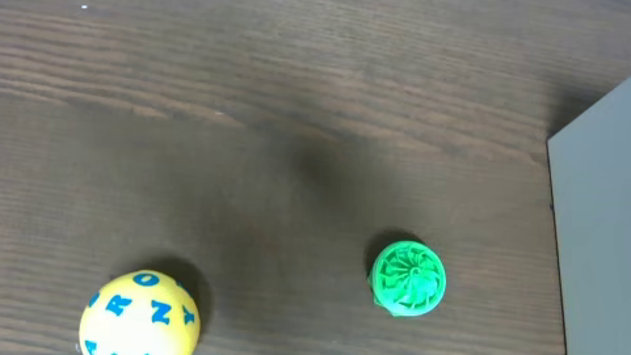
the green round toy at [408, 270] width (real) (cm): 5.2
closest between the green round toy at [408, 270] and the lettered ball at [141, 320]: lettered ball
